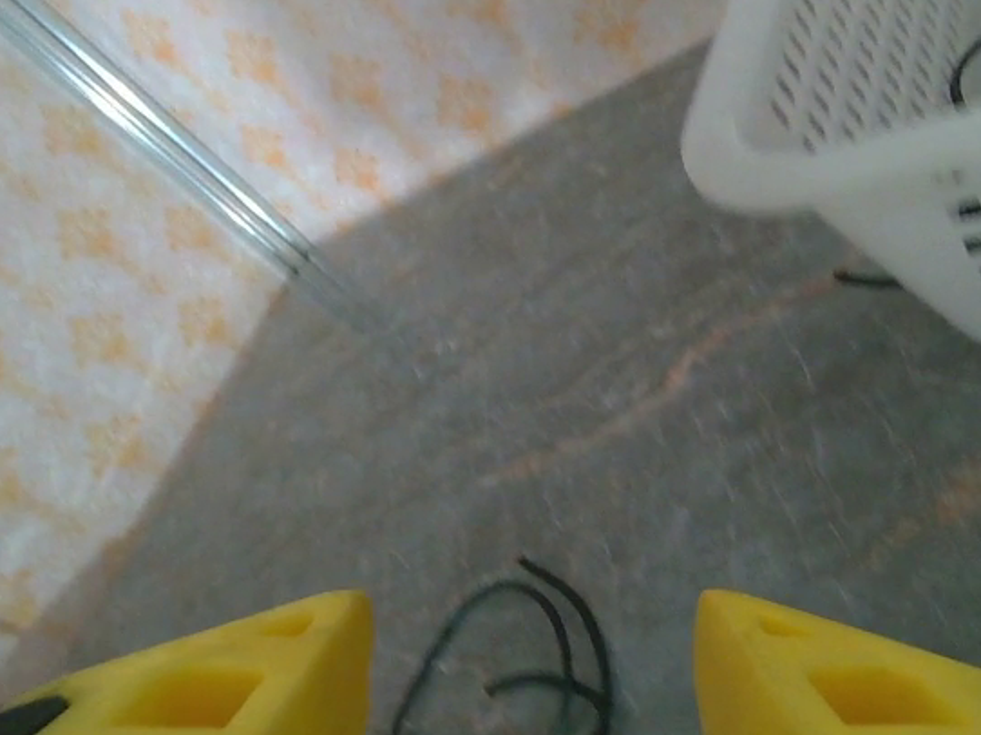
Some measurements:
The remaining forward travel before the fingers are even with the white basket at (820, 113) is 13.6 cm.
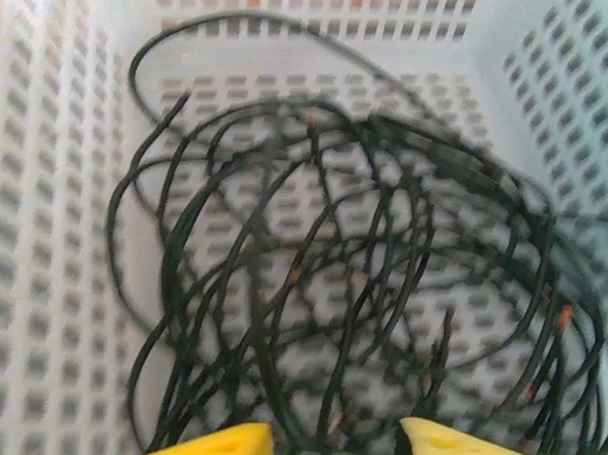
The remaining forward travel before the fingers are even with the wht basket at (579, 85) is 16.0 cm.
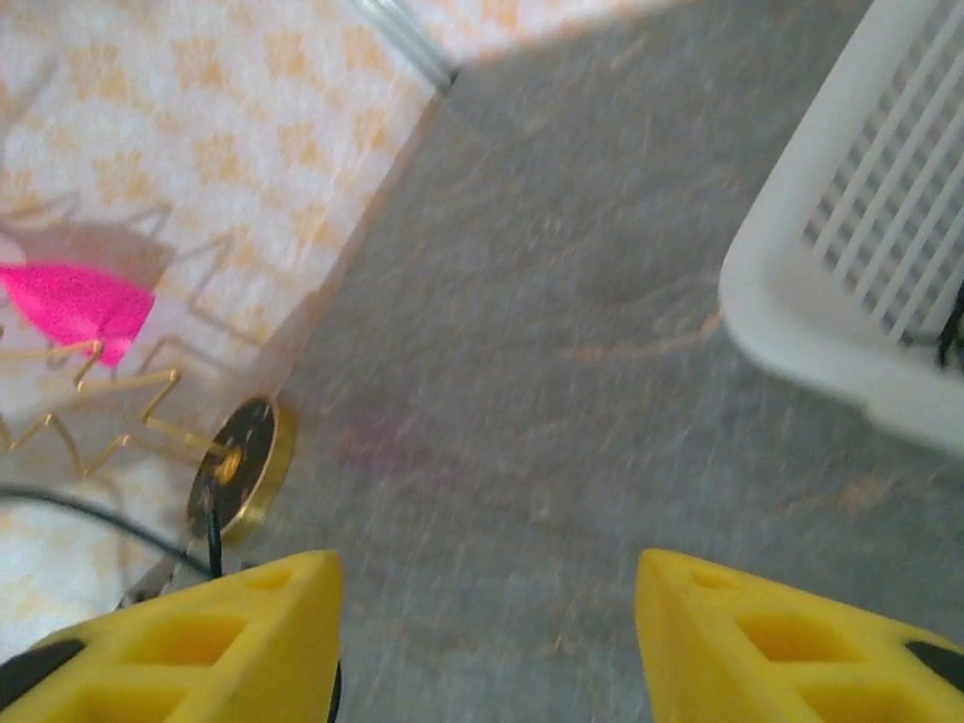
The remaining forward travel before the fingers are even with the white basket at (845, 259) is 13.2 cm.
